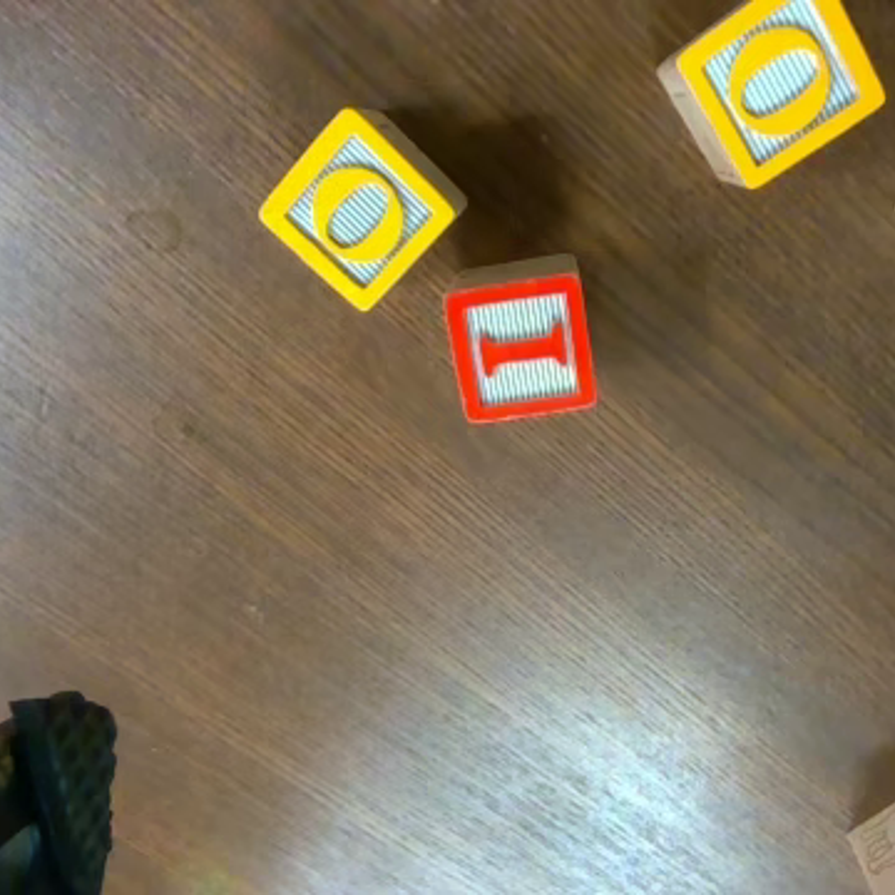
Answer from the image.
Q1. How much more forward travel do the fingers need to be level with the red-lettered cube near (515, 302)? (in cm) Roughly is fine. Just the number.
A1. 10

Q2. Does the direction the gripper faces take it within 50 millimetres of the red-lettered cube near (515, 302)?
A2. yes

